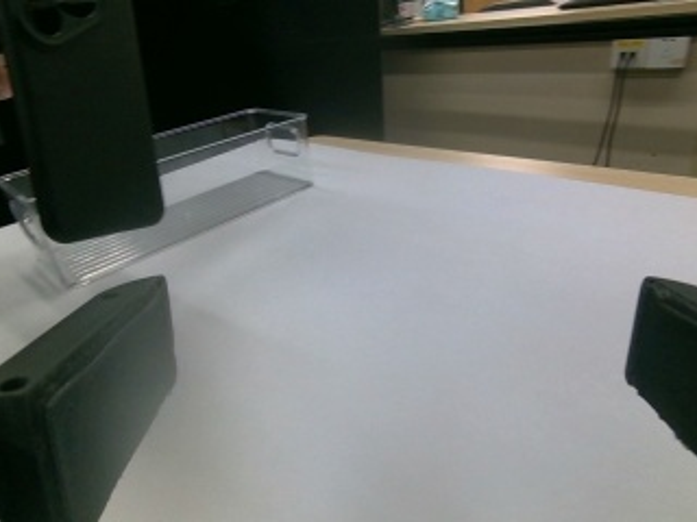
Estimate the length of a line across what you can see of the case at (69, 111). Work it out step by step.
Actual size ~ 7.1 cm
Opposite edges: (20, 122), (146, 95)
Size in pixels = sqrt((146 - 20)**2 + (122 - 95)**2) = 129 px
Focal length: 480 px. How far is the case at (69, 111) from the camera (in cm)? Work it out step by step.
Depth = focal length * actual size / size in pixels = 480 * 7.1 / 129 = 26.4 cm
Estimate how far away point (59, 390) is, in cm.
5.8
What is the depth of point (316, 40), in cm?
138.1
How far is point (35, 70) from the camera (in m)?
0.226
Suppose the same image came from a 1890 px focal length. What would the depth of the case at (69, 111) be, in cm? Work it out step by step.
Depth = focal length * actual size / size in pixels = 1890 * 7.1 / 129 = 104.0 cm
